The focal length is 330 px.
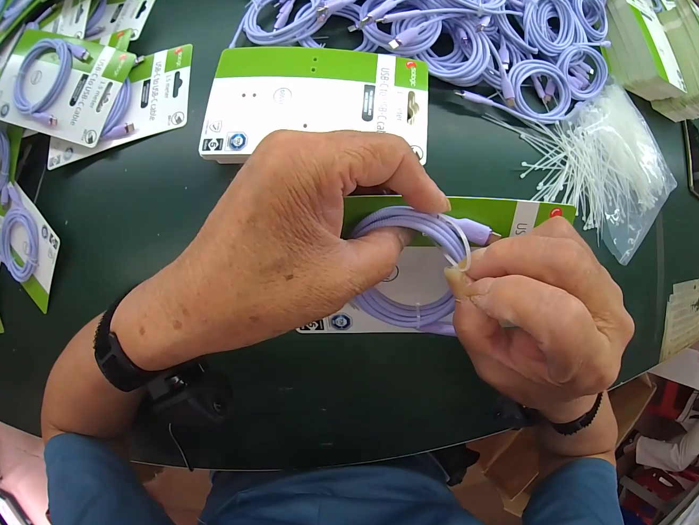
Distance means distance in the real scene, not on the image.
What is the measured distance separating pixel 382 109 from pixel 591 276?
19.9cm

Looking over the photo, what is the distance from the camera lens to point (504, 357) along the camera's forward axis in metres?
0.142

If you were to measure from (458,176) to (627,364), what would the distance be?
1.297 ft

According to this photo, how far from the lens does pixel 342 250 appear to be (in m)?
0.139

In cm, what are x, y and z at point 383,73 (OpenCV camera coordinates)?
(2.4, -15.6, 23.7)

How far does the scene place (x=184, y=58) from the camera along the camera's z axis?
252mm

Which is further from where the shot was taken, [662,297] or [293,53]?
[662,297]

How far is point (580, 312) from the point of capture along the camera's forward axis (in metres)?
0.092

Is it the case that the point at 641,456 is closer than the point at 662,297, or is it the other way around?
the point at 662,297

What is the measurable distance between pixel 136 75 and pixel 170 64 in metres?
0.041

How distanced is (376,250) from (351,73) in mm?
172

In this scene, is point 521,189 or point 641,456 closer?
point 521,189

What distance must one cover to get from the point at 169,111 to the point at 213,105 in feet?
0.245

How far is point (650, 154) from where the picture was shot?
0.919ft

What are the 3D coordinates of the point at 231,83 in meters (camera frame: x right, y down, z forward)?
(-0.100, -0.143, 0.225)

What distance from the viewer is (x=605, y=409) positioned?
0.769 ft

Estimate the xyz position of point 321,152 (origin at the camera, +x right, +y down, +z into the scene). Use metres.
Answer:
(-0.011, -0.040, 0.114)

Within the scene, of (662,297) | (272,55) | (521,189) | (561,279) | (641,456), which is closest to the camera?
(561,279)

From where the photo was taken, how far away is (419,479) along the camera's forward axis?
0.952ft

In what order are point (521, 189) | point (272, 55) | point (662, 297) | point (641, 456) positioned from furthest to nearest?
point (641, 456)
point (662, 297)
point (521, 189)
point (272, 55)

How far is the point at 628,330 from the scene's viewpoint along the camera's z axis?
106 mm

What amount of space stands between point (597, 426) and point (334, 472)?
0.908ft

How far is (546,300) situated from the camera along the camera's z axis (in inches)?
3.93
